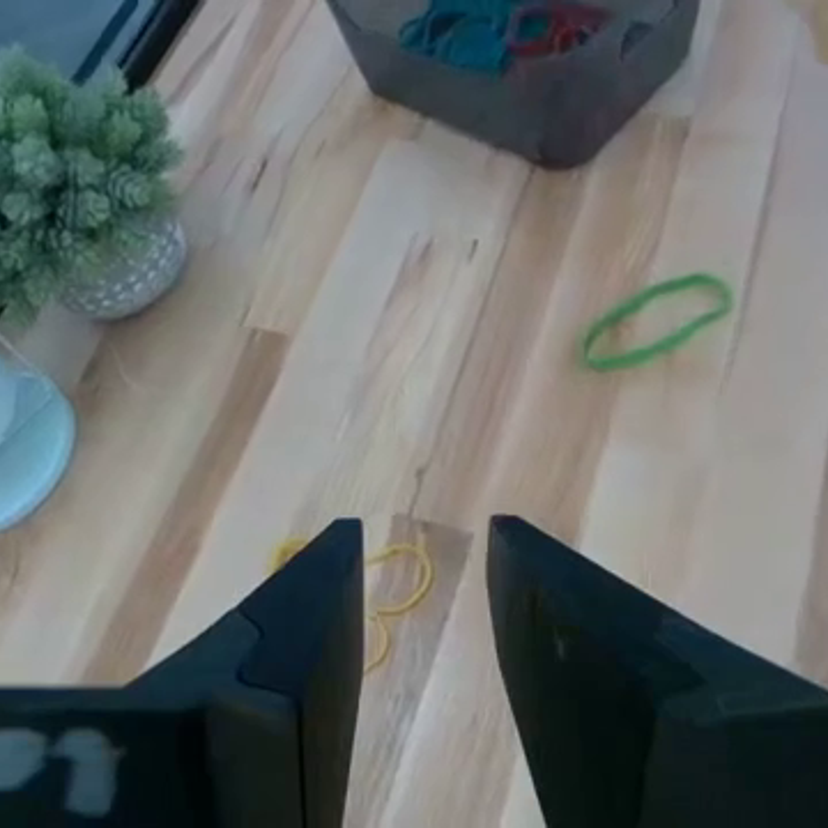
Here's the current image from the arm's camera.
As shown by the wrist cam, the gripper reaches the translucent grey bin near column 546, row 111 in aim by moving up.
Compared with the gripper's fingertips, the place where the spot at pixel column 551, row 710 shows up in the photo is lower.
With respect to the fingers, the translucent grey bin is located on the right.
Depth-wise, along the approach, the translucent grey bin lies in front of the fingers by 32 cm.
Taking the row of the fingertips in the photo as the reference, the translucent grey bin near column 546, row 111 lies above it.
